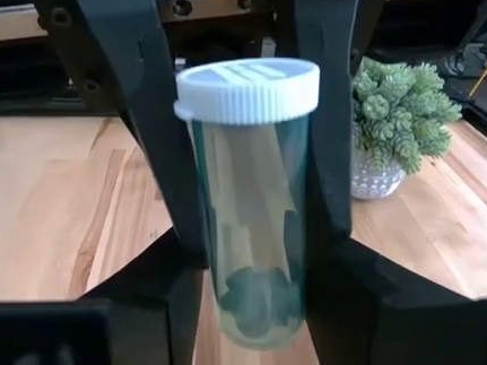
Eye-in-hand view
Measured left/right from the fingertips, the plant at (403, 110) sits 5.9 in to the right.
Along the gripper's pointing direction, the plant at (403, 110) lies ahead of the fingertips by 8.5 in.
